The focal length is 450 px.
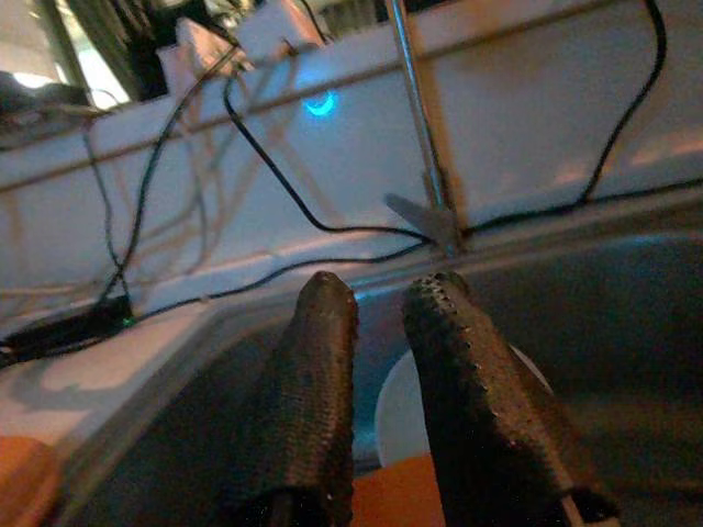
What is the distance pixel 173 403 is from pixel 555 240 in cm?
37.4

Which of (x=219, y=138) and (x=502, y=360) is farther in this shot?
(x=219, y=138)

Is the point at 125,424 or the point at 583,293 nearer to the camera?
the point at 125,424

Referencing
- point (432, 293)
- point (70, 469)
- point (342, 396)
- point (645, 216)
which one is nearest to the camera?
point (342, 396)

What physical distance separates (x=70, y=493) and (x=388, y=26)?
0.460m

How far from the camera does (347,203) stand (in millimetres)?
510

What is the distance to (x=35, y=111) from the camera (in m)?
0.459

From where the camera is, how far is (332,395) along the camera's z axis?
0.063m

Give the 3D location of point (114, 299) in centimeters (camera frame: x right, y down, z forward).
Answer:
(-30.1, 4.9, 55.6)

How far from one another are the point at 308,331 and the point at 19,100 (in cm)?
53.8

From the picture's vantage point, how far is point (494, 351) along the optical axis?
0.069 metres

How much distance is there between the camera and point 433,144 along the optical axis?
43.6 cm

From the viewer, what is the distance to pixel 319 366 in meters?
0.067

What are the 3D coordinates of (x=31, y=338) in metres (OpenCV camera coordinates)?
(-0.388, 0.095, 0.529)

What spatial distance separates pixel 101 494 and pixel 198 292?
1.071 feet

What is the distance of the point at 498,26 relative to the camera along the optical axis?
420mm

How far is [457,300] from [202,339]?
0.392 metres

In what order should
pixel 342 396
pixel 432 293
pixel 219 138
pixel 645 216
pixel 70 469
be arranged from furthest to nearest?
1. pixel 219 138
2. pixel 645 216
3. pixel 70 469
4. pixel 432 293
5. pixel 342 396

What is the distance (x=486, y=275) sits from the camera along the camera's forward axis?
43.6 cm

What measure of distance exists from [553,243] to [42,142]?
0.578m

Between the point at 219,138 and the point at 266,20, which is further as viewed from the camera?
the point at 219,138

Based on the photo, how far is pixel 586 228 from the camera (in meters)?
0.429

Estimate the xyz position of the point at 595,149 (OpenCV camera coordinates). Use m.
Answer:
(0.266, -0.120, 0.471)
